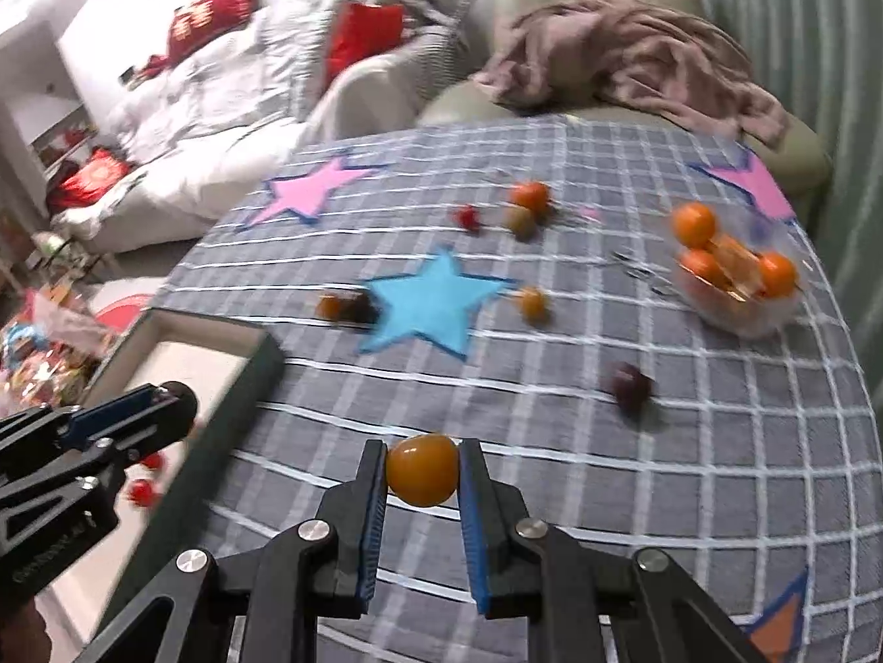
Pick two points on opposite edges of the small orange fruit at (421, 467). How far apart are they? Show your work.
Real size ≈ 2.2 cm
Endpoints: (421, 434), (423, 508)
Apparent size = √((423 - 421)² + (508 - 434)²) = 74 px
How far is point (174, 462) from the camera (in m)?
0.273
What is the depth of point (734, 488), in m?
0.168
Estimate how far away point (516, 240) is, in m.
0.344
